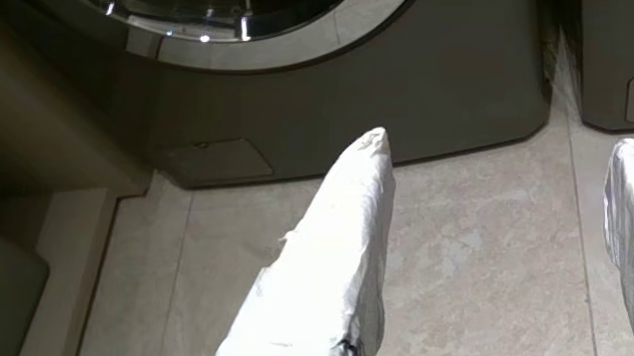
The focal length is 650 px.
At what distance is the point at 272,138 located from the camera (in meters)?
1.069

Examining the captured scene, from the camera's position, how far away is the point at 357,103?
0.976 meters

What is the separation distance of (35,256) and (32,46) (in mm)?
394

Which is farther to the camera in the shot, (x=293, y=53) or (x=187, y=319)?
(x=187, y=319)

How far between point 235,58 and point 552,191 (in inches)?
20.59

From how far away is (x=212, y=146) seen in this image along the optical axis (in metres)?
1.106

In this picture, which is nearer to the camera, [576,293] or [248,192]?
[576,293]

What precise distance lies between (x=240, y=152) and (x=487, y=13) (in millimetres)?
481

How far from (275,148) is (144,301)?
367mm

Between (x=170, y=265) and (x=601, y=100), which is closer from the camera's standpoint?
(x=601, y=100)

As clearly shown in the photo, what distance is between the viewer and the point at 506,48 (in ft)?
2.852

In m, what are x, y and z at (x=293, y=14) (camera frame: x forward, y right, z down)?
(0.824, -0.026, -0.200)

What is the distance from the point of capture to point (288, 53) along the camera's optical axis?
0.869 metres

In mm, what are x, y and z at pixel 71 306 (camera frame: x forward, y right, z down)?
(1195, -409, 220)

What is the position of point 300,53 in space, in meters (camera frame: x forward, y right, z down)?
(0.869, -0.019, -0.161)

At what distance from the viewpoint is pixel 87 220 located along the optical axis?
1.278 m

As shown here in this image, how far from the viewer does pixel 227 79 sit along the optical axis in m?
0.948

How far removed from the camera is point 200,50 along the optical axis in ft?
2.815

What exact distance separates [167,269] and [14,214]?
13.31 inches

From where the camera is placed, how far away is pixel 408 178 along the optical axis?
111.3 cm

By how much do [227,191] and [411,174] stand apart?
35.5 cm
